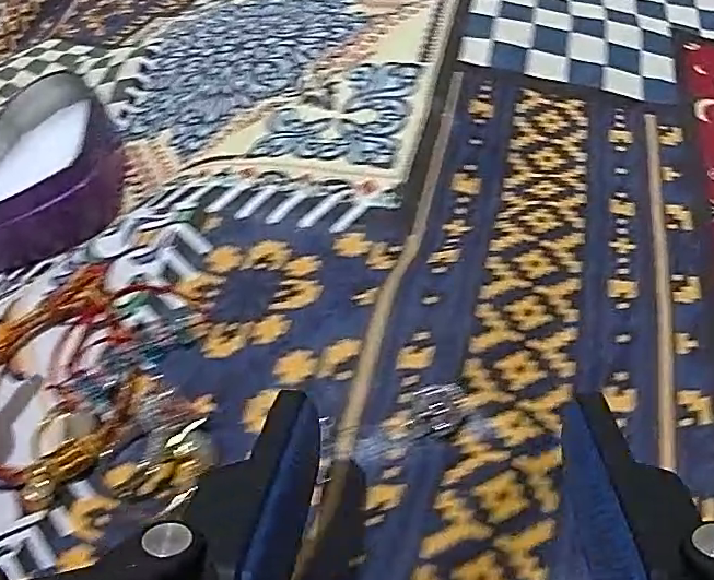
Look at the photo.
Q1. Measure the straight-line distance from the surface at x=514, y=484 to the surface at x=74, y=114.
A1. Roughly 26.3 cm

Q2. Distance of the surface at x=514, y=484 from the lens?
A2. Roughly 13.2 cm

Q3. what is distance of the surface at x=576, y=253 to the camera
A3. Roughly 18.0 cm

